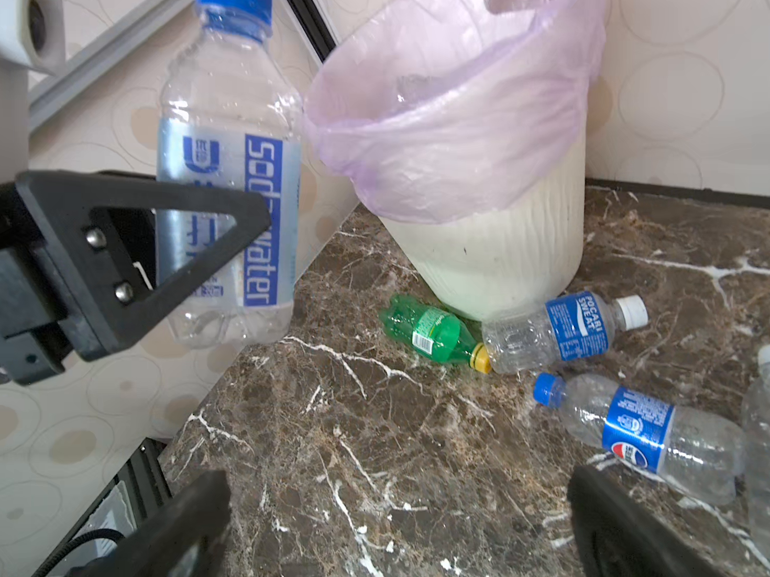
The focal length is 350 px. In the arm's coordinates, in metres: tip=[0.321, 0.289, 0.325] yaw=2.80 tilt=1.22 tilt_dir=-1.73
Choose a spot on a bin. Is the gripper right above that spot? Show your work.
Bin: pixel (495, 248)
Going straight down, the gripper lands at: (550, 573)
Offset right in the picture: about 0.031 m, ignoring height (the point only appears left of the landing spot because of the viewpoint)
Offset up in the picture: about 0.231 m
Picture right, in the arm's axes = (cos(yaw), sin(yaw)) = (cos(2.80), sin(2.80)) = (-0.942, 0.335)
Picture up, in the arm's axes = (-sin(yaw), cos(yaw)) = (-0.335, -0.942)
Move = offset right * picture right + offset up * picture up = 0.031 * (-0.942, 0.335) + 0.231 * (-0.335, -0.942) = (-0.107, -0.207) m
Goal = tip + move = (0.321, 0.289) + (-0.107, -0.207) = (0.214, 0.082) m
Distance to move = sqrt((-0.107)^2 + (-0.207)^2) = 0.233 m
Lined up (within 0.02 m)? 0.233 >= 0.02, so no
